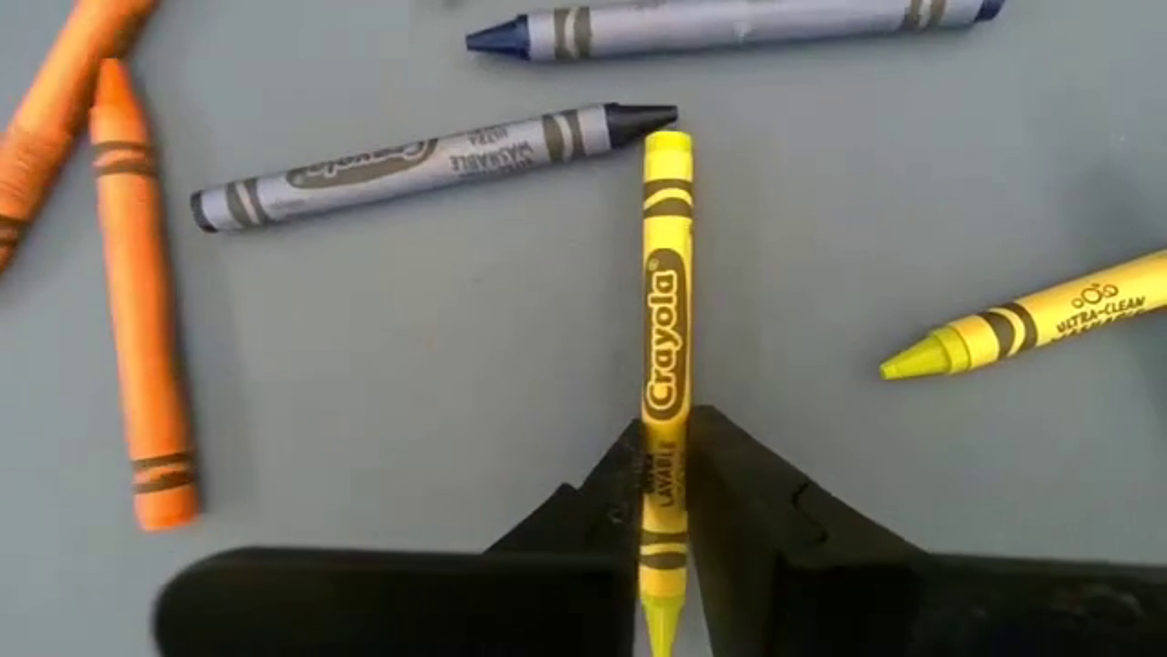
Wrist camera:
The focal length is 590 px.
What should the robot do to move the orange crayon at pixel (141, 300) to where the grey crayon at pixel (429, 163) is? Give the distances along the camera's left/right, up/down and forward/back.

Right 0.05 m / up 0.02 m / back 0.01 m.

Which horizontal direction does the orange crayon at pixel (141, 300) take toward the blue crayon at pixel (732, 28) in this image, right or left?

Right.

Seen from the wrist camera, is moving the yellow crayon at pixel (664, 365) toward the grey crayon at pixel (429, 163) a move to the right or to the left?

Left.

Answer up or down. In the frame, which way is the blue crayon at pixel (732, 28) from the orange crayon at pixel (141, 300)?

Up.

